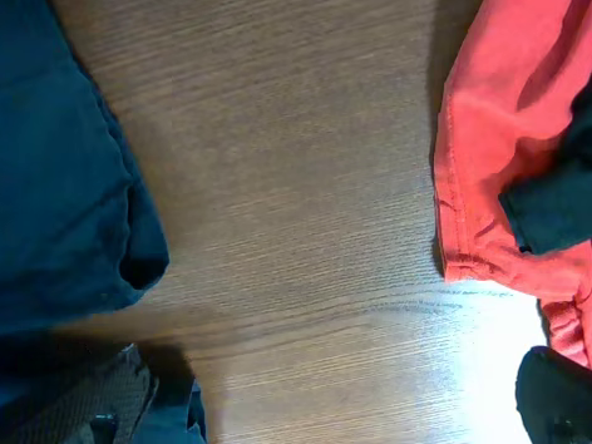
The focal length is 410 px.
is the wrinkled navy cloth @ (50, 256) on the gripper's right side

No.

Along the gripper's pointing direction, would the orange-red garment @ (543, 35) lie beyond a 30cm advance?

No.

by how far is the orange-red garment above or below the gripper axis in the wrist cam image
(Unit: centimeters) Reply in plain English.

Around 7.0cm up, I think.

The gripper must shift which way to line up with the orange-red garment, left or right? Reply in plain English.

My answer: right.

Is the wrinkled navy cloth @ (50, 256) beyond where the jaws end up after a 30cm advance along their pointing direction?

No.

